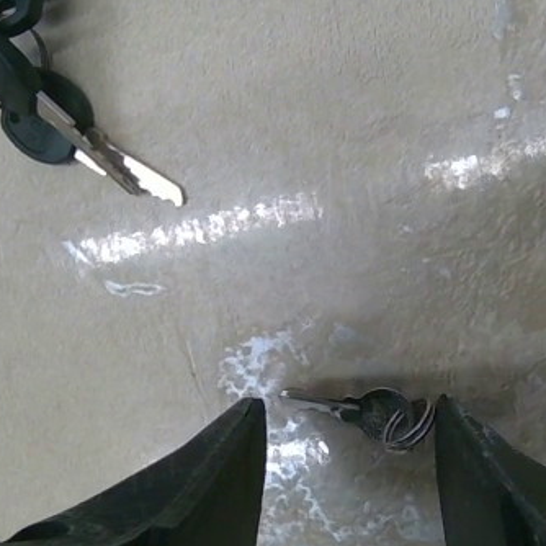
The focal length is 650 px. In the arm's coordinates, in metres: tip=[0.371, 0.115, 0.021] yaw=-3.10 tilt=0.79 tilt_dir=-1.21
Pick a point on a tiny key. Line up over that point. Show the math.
Tiny key: pixel (381, 416)
Spot straight below the gripper: (358, 404)
Gap right in the picture ~ 0.006 m
Gap up in the picture ~ -0.002 m
Picture right, in the arm's axes = (cos(yaw), sin(yaw)) = (cos(-3.10), sin(-3.10)) = (-0.999, -0.042)
Picture up, in the arm's axes = (-sin(yaw), cos(yaw)) = (0.042, -0.999)
Move = gap right * picture right + gap up * picture up = 0.006 * (-0.999, -0.042) + (-0.002) * (0.042, -0.999) = (-0.006, 0.002) m
New position = tip + move = (0.371, 0.115) + (-0.006, 0.002) = (0.365, 0.117) m
Distance to move = sqrt((-0.006)**2 + 0.002**2) = 0.006 m
Lined up before the move (within 0.02 m)? 0.006 < 0.02, so yes
